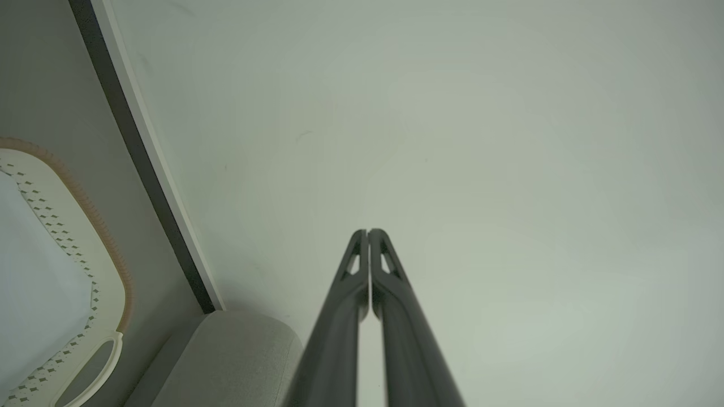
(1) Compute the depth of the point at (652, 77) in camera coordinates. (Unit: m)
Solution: 0.462
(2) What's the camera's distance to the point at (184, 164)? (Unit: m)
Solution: 0.585
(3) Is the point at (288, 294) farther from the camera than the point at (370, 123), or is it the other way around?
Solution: point at (288, 294)
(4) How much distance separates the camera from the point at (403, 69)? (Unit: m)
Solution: 0.480
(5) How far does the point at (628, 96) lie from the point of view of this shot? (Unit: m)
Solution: 0.482
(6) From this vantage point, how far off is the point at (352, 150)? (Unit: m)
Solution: 0.559
